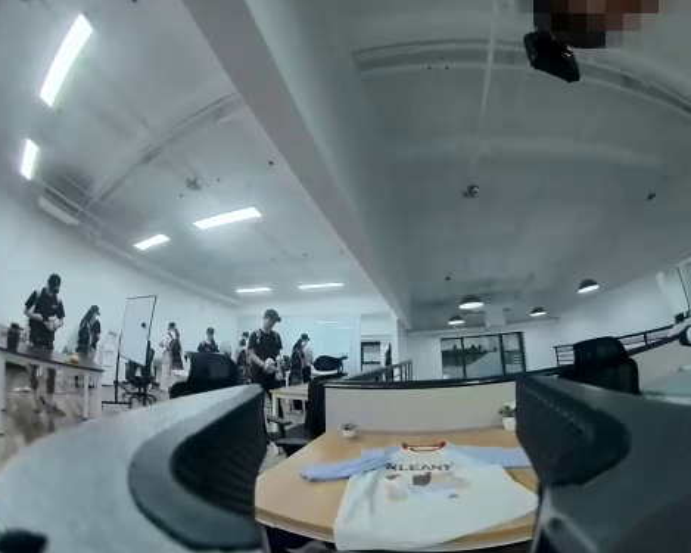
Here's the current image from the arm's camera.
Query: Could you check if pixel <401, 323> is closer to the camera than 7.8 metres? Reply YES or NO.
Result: YES.
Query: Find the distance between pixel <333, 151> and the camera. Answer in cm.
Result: Approximately 125.0 centimetres.
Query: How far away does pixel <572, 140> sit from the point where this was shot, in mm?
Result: Approximately 1645 millimetres.
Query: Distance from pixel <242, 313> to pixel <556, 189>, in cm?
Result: Approximately 797.9 centimetres.
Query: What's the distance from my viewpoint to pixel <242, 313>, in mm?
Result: Approximately 6557 millimetres.
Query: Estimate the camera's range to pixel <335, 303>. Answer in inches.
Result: Approximately 242.0 inches.
